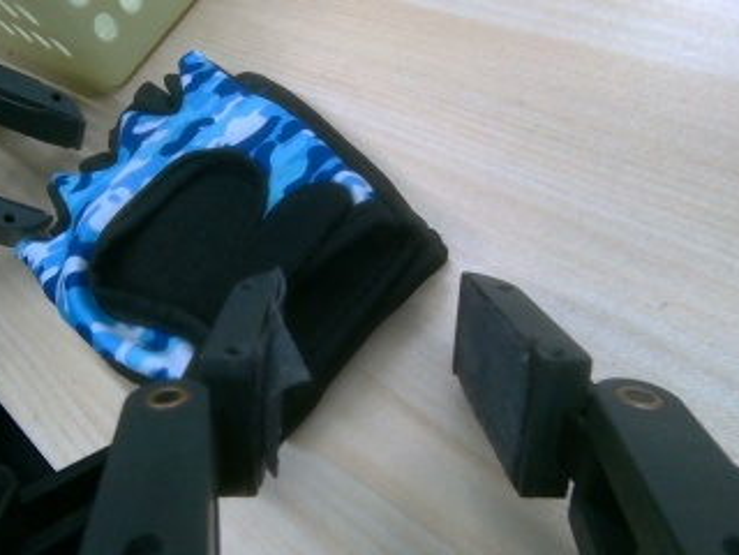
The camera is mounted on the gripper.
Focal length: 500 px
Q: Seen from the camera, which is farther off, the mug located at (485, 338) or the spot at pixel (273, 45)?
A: Not in view
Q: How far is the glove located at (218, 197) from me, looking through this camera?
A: 0.136 meters
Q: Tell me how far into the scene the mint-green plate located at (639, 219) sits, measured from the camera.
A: Mint-green plate not found
